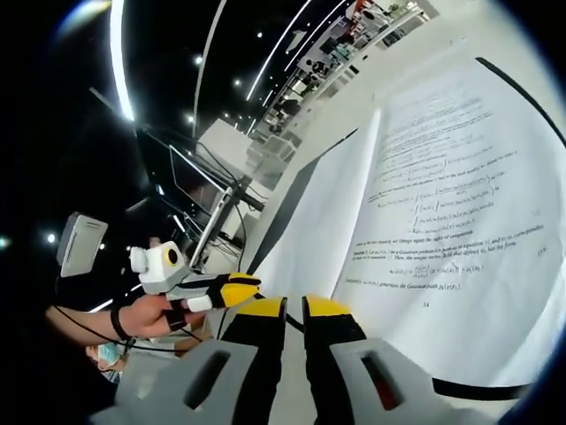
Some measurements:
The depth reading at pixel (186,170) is 0.548 meters.
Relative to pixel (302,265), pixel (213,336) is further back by 0.147 meters.
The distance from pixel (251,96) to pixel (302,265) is 5.347 meters.
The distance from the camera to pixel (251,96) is 4.268 meters.
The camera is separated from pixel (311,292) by 0.159 meters.
